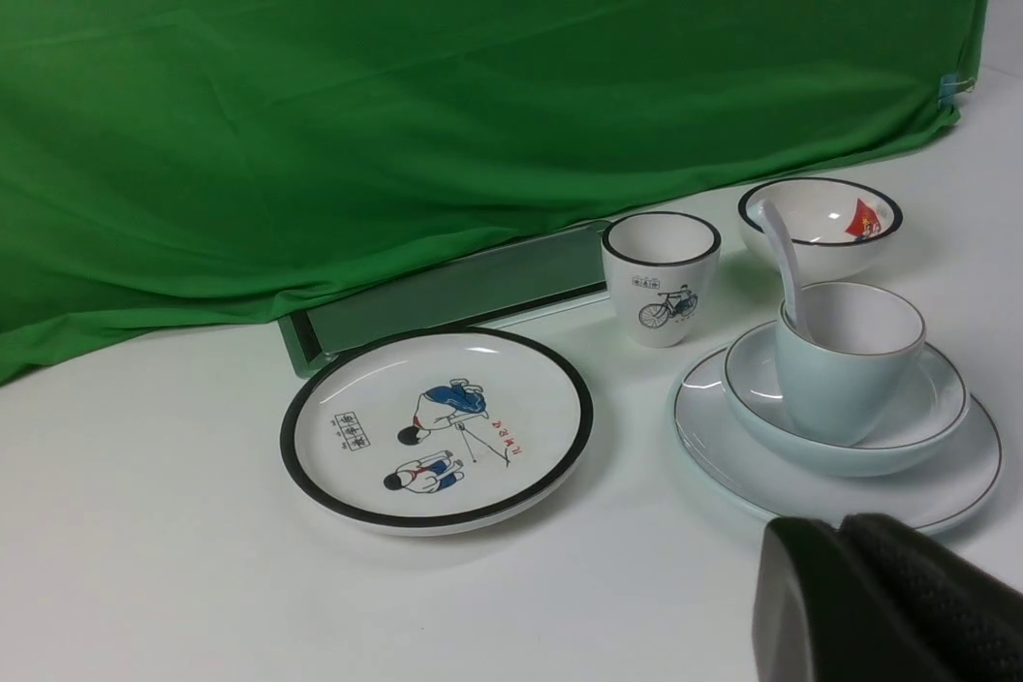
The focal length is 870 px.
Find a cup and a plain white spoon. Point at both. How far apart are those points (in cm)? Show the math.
Cup: at (662, 243), depth ~ 59.6 cm
Plain white spoon: at (764, 214), depth ~ 47.3 cm
Difference across the image ~ 3.1 cm
Depth difference = 59.6 - 47.3 = 12.3 cm
Straight-line distance = sqrt(difference across the image**2 + depth difference**2) = sqrt(3.1**2 + 12.3**2) = 12.7 cm
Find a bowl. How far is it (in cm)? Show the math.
Pixel: (842, 216)
Edges: (743, 239), (901, 215)
Span in the image = sqrt((901 - 743)**2 + (239 - 215)**2) = 160 px
Actual span ~ 11.2 cm
Depth = focal length * actual span / span in the image = 870 * 11.2 / 160 = 60.9 cm
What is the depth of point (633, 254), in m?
0.59
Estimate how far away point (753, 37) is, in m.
0.74
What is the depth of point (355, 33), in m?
0.62
